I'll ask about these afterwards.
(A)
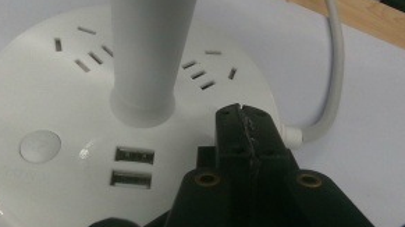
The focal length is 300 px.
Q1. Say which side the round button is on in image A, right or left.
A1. Left

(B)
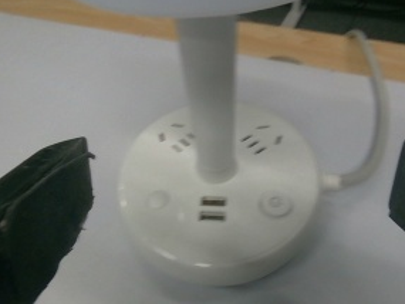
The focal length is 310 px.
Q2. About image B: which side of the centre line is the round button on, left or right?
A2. Right

